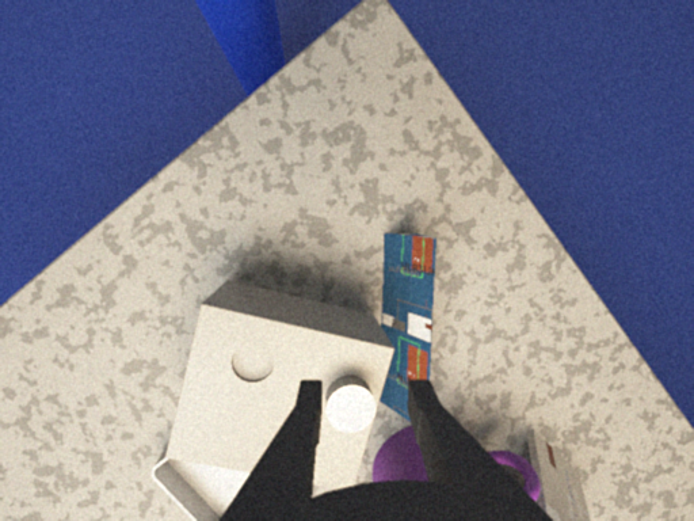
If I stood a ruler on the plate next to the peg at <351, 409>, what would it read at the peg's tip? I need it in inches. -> About 0.6 inches.
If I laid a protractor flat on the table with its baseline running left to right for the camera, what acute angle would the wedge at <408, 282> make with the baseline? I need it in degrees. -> About 89 degrees.
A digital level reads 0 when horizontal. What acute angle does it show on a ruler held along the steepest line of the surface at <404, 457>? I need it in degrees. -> About 90 degrees.
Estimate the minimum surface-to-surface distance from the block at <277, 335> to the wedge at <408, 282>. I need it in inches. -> About 0.2 inches.
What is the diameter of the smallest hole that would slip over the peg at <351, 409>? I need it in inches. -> About 1.1 inches.
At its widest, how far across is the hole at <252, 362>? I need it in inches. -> About 1.0 inches.
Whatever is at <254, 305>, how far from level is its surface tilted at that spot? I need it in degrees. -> About 90 degrees.
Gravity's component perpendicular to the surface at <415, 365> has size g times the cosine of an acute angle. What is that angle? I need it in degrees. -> About 62 degrees.
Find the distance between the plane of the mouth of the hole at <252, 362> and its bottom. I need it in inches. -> About 0.2 inches.
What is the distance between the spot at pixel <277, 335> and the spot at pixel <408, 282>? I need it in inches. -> About 4.2 inches.
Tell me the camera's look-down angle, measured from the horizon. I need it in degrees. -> About 80 degrees.
